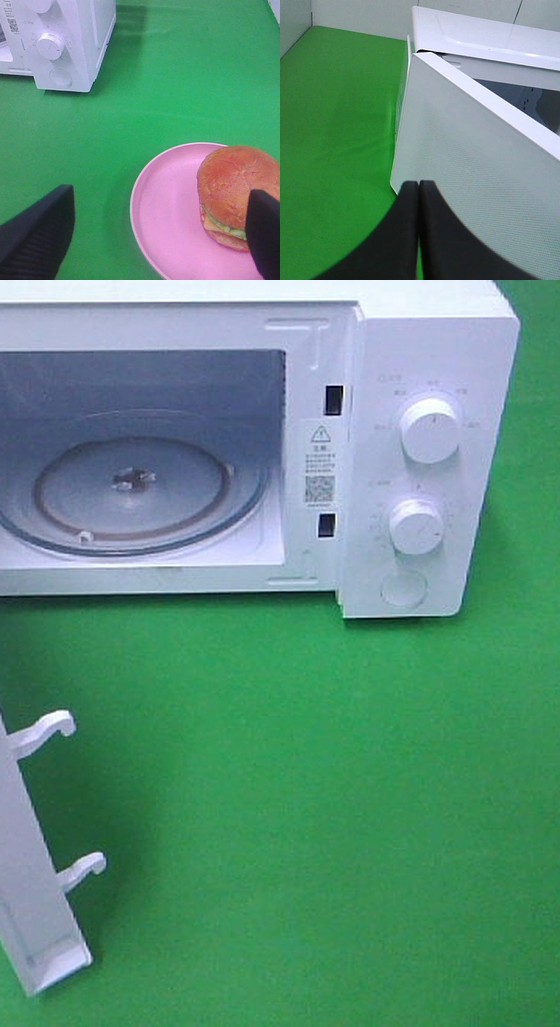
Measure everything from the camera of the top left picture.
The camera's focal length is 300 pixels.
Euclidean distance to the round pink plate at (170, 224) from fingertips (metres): 0.263
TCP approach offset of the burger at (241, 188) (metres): 0.163
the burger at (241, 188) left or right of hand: right
